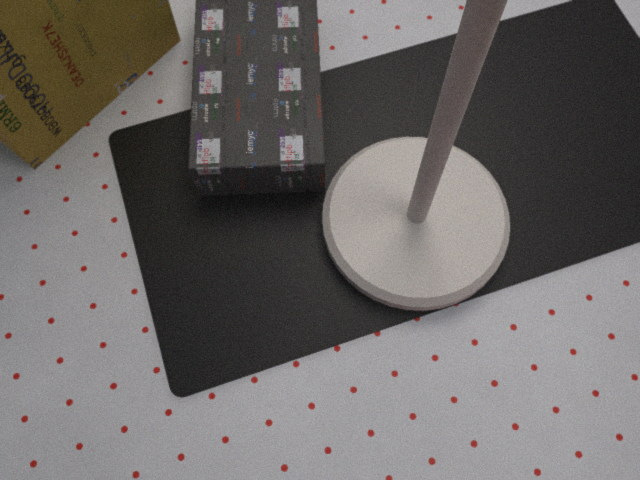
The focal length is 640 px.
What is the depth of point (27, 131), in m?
0.45
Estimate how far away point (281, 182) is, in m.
0.46
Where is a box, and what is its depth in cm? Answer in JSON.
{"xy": [256, 98], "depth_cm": 45.4}
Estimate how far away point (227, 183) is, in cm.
45.4
